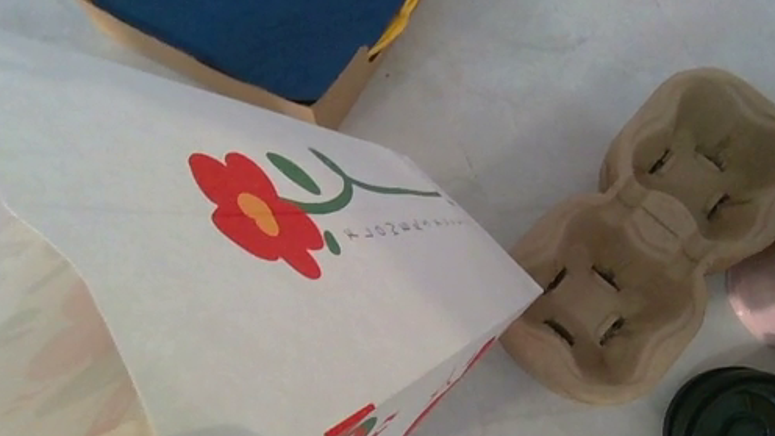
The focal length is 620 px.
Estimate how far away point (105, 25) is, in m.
0.449
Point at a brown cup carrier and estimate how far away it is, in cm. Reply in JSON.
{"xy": [710, 169], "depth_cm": 39.7}
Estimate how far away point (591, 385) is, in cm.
33.1
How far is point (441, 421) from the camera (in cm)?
40.3
